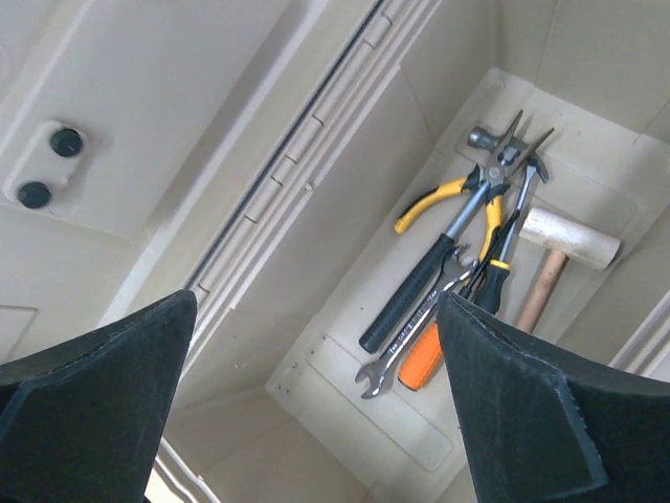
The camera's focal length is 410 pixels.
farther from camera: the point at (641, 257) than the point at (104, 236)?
Yes.

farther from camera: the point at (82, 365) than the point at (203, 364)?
No.

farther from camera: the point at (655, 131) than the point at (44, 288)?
Yes.

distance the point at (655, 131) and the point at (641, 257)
11.7 cm.

